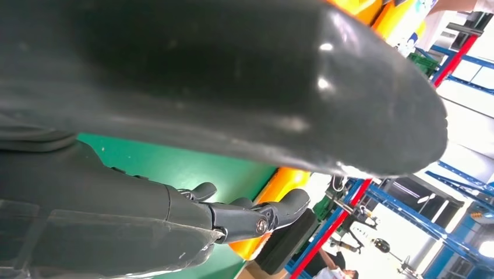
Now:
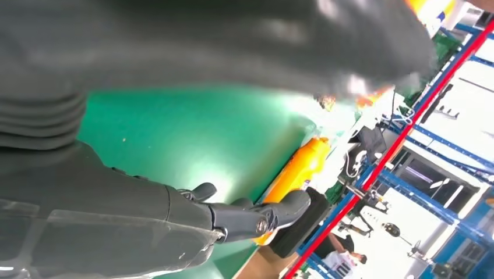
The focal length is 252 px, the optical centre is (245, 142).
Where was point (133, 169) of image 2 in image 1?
hidden
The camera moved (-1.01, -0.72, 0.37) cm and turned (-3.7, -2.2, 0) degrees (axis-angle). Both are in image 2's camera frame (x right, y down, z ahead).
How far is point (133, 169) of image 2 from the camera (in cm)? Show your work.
Same point in image 1: hidden, so can't triangulate
Depth ≈ 27.7 cm
